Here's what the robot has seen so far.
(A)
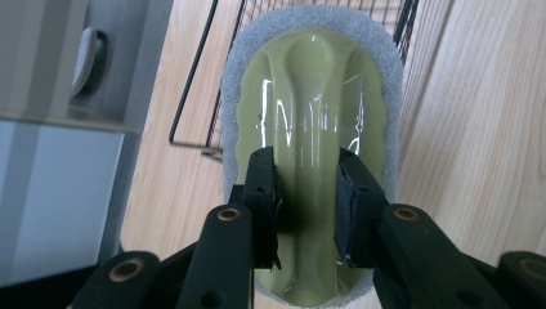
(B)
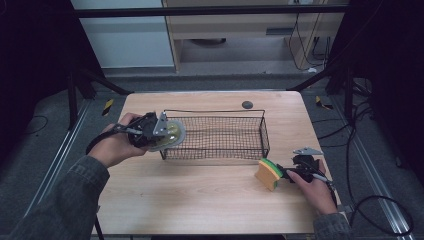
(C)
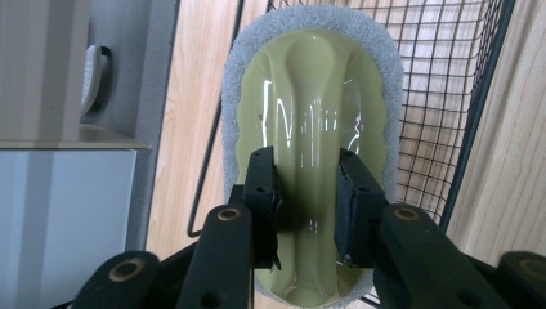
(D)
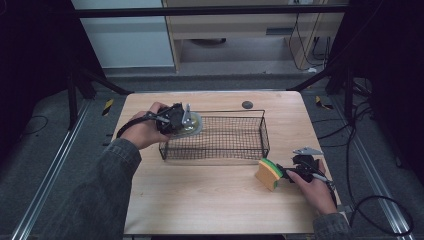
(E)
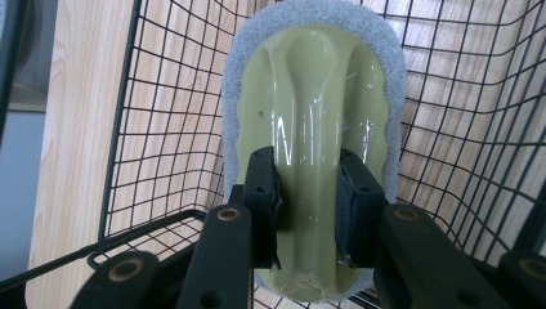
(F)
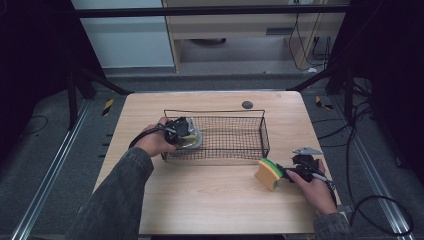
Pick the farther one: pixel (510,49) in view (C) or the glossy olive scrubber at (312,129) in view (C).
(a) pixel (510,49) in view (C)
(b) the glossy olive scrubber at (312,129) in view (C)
a
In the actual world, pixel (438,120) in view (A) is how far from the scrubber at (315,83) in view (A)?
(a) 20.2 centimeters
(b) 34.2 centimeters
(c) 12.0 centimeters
a
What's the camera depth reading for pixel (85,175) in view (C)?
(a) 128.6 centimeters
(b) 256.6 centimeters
a
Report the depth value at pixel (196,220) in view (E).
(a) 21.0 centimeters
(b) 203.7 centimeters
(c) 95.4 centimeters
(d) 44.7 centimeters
a
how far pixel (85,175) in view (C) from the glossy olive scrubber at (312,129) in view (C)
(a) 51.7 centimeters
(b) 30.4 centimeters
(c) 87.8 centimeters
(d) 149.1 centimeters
d
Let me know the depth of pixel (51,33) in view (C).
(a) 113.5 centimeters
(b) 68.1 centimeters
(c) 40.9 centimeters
a
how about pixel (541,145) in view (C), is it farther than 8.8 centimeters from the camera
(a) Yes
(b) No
a
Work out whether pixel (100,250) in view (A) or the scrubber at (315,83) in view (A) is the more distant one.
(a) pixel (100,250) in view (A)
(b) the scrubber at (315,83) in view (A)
a
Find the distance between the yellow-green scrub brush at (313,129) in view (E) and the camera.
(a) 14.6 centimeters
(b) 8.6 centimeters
b
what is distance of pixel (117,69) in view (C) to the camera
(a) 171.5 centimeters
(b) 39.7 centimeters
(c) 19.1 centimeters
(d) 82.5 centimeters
a
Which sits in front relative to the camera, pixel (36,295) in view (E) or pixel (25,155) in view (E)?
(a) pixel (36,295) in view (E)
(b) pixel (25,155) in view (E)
a
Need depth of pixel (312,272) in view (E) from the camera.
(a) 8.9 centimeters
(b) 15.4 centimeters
a
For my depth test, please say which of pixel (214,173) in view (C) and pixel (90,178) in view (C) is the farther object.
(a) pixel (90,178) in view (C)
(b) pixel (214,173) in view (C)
a
